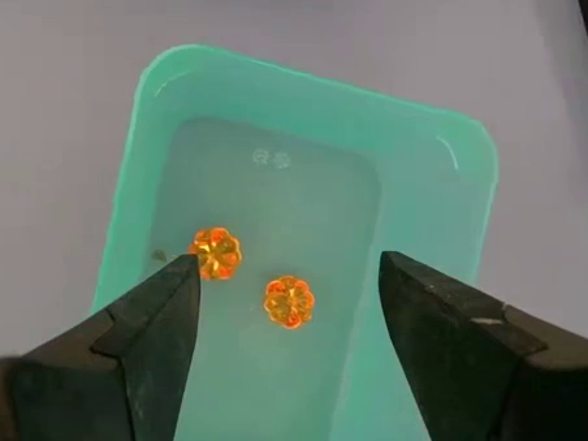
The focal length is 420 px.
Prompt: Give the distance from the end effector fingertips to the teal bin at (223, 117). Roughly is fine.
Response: My estimate: 0.11 m.

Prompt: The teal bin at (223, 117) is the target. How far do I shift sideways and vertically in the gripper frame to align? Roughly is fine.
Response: Move the gripper 0.02 m to the left and 0.03 m up.

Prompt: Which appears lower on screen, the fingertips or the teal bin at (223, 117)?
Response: In the image, the fingertips appear lower than the teal bin at (223, 117).

